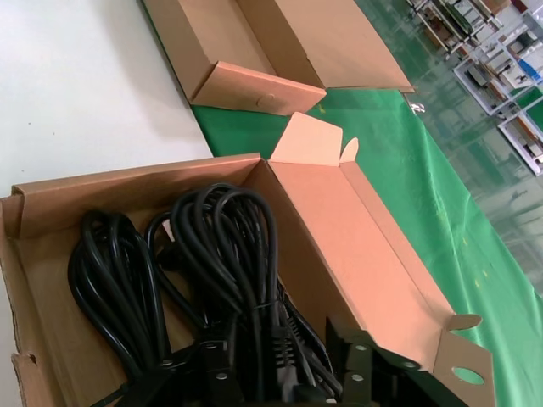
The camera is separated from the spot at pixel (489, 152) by 3.374 m.
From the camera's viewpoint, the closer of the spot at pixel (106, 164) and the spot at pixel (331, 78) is the spot at pixel (106, 164).
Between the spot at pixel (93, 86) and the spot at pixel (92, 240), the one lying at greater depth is the spot at pixel (93, 86).
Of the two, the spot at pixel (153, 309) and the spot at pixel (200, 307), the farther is the spot at pixel (200, 307).
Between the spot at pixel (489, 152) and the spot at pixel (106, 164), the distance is 3.937 m.
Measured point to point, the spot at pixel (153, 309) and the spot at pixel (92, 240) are 0.053 m apart.
